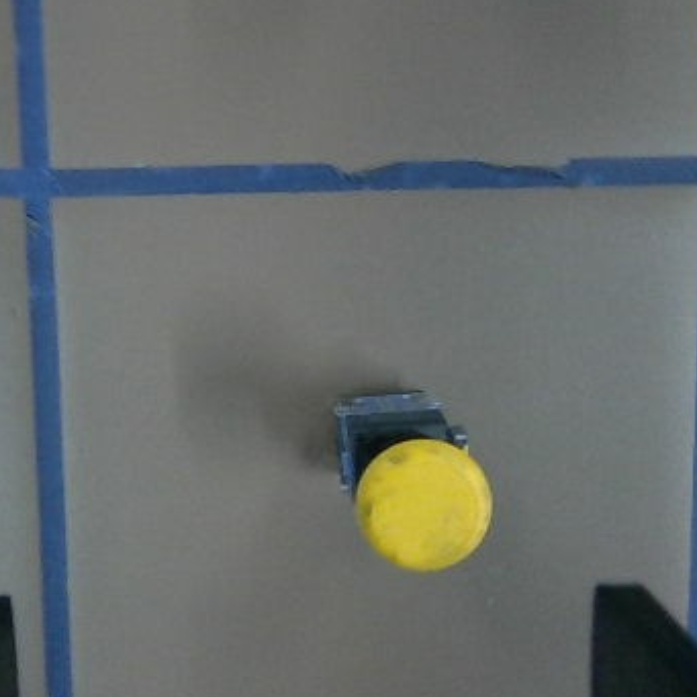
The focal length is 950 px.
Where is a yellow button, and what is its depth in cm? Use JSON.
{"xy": [424, 493], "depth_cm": 25.8}
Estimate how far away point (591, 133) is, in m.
0.327
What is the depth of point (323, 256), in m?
0.333
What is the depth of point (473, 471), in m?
0.259
